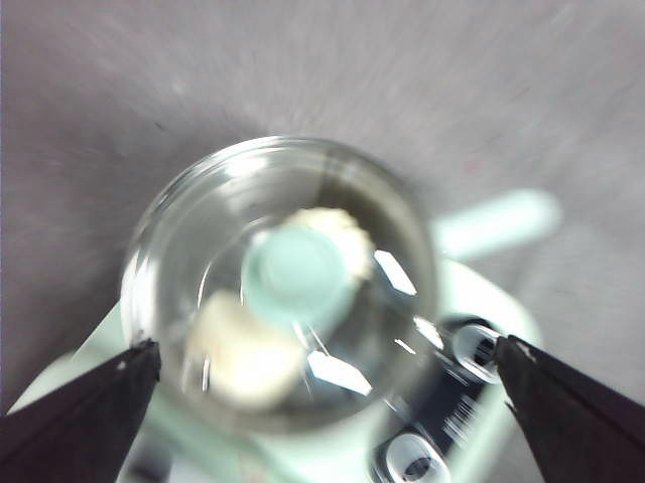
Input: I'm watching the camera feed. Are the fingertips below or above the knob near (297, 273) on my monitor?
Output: below
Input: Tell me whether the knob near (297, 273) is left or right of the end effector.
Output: left
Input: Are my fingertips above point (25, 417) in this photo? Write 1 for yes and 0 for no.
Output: 1
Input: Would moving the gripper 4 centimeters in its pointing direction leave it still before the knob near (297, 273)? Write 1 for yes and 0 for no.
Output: 1
